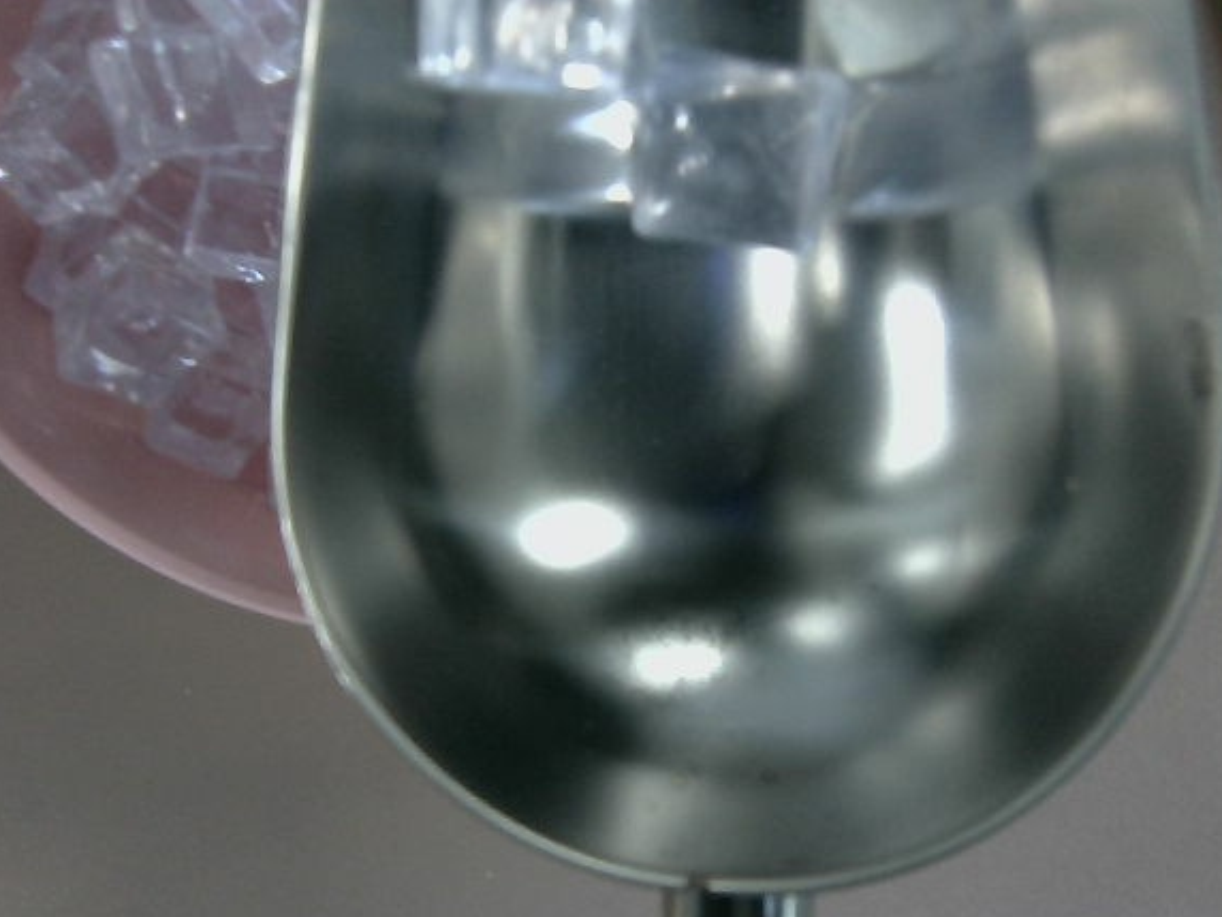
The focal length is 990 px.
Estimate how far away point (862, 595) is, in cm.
12.9
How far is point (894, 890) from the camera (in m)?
0.275
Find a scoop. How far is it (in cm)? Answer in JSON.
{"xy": [748, 565], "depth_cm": 13.1}
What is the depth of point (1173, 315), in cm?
12.4
